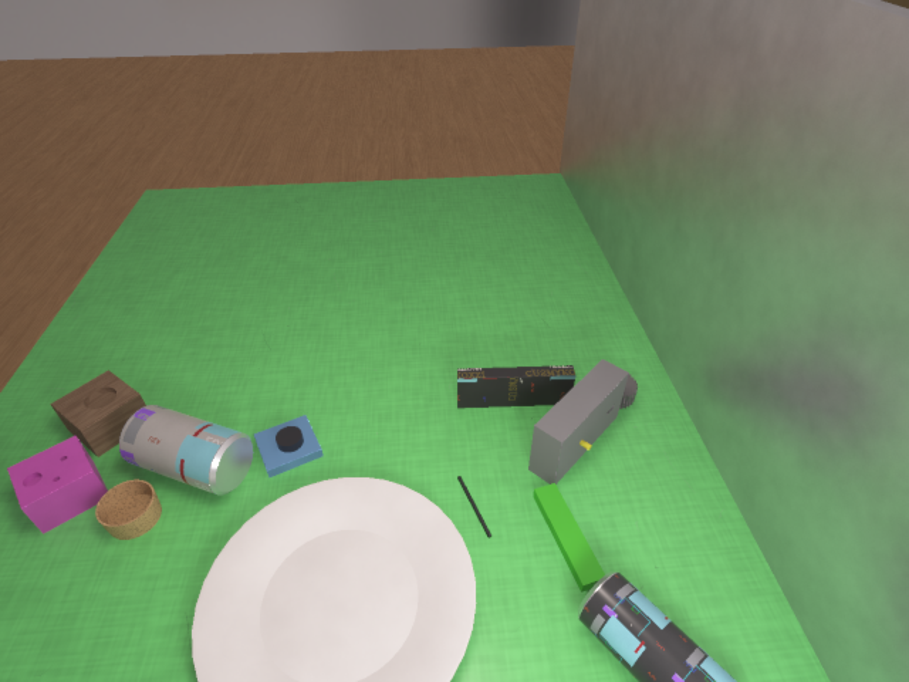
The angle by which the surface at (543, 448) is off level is 90 degrees.
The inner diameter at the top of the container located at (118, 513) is 5 cm.
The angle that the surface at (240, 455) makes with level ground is 90 degrees.
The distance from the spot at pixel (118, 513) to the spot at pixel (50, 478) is 7 cm.
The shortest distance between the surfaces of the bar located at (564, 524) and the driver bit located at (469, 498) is 6 cm.
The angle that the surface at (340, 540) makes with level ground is 0 degrees.
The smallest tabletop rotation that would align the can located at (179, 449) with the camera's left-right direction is 20 degrees.
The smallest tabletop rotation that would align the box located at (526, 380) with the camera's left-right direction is 2 degrees.
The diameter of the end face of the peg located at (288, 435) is 3 cm.
